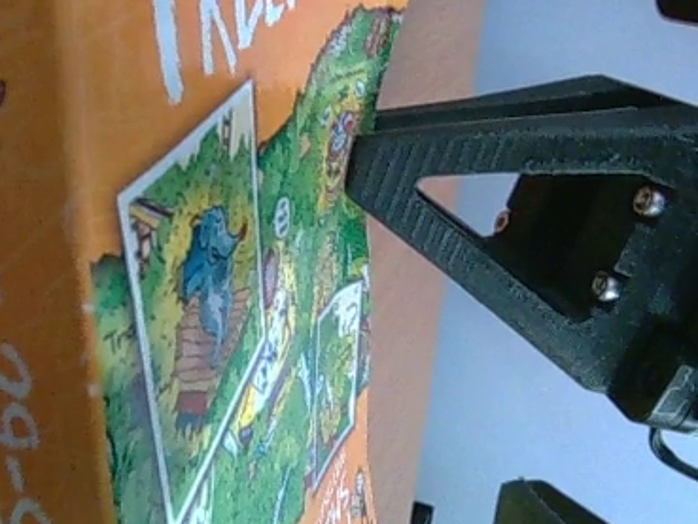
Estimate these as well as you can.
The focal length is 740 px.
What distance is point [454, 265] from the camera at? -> roughly 175 millimetres
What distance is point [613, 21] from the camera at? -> roughly 476 millimetres
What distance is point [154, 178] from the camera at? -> roughly 70 millimetres
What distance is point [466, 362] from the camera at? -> roughly 584 millimetres
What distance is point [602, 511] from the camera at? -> roughly 600 millimetres
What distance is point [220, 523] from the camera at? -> roughly 103 millimetres
